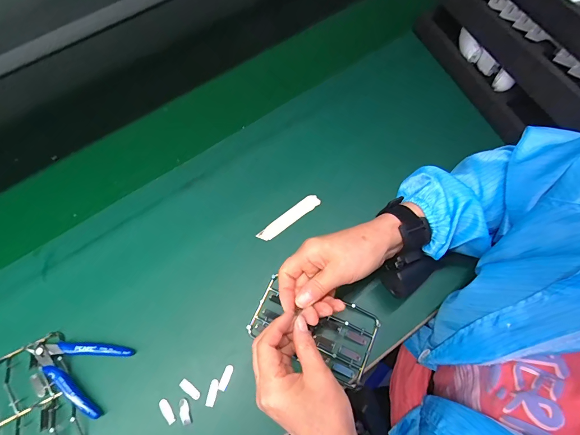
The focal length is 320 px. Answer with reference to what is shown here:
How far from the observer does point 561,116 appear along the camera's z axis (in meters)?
0.411

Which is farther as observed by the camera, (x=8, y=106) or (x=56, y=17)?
(x=56, y=17)

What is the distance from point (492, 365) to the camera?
0.881 feet

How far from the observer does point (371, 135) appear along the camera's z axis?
1.997 feet

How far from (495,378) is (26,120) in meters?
1.456

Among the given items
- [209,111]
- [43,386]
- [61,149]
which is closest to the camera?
[43,386]

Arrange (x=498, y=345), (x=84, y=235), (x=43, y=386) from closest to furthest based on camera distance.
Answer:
(x=498, y=345)
(x=43, y=386)
(x=84, y=235)

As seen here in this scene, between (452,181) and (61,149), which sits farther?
(61,149)

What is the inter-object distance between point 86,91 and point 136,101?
16.6cm

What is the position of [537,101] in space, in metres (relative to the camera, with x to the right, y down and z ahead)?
(0.331, -0.156, 0.422)

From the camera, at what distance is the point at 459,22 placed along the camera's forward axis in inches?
19.95

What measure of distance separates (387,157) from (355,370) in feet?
1.349

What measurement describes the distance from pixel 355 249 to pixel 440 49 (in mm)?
437

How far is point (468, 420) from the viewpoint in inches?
9.76

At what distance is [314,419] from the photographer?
258mm

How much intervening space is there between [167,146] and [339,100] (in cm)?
32.6

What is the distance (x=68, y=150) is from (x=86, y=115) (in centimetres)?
17.3

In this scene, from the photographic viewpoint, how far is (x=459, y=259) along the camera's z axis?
0.409 m

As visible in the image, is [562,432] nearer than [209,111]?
Yes

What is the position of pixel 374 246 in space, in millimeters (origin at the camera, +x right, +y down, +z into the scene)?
(85, 29, 315)

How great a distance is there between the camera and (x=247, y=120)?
0.611 meters

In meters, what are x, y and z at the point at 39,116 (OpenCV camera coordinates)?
(-0.885, -0.358, 1.114)

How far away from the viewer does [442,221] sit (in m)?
0.338
